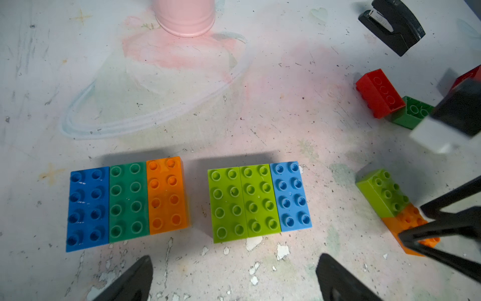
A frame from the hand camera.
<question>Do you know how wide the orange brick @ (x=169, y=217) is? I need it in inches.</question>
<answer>1.3 inches.</answer>
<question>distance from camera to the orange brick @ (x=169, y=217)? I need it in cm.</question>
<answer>15.0 centimeters.</answer>
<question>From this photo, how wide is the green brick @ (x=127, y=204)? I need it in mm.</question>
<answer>33 millimeters.</answer>
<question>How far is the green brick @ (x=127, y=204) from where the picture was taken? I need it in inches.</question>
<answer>5.9 inches.</answer>
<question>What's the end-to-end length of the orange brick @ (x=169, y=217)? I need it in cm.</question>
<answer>6.2 centimeters.</answer>
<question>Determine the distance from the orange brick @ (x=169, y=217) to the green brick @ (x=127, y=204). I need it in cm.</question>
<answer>3.8 centimeters.</answer>
